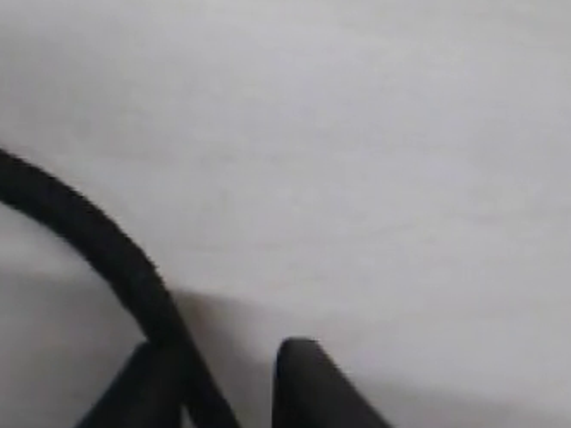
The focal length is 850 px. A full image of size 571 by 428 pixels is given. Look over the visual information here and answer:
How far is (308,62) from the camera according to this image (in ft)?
0.46

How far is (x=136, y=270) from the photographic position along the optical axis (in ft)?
0.43

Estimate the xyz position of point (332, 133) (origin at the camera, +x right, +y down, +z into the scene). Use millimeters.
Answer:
(8, -14, 143)

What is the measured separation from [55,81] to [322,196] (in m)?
0.05

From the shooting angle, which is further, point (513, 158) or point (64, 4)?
point (513, 158)

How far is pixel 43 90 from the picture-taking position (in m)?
0.13

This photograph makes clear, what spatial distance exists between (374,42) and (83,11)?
0.05 meters

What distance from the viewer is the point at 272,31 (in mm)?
137

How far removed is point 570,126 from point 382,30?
0.04 meters

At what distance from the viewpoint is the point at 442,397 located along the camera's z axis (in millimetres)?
157

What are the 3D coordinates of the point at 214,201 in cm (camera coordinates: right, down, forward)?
(-1.2, -0.2, 13.8)

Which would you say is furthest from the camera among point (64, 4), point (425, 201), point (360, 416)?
point (425, 201)

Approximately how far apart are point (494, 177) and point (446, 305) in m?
0.02

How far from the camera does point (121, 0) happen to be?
0.423ft

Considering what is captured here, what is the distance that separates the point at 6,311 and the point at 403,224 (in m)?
0.07

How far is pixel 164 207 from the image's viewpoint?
0.14 meters

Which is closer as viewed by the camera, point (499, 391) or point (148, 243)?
point (148, 243)

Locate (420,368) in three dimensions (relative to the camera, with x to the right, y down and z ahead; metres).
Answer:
(0.024, 0.028, 0.155)

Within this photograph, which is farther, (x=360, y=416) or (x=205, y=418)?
(x=205, y=418)

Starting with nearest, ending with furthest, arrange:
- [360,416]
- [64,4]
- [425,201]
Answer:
1. [360,416]
2. [64,4]
3. [425,201]

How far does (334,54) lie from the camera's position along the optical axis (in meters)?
0.14

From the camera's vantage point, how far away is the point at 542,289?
0.16 metres

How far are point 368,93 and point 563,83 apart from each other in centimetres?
3.7
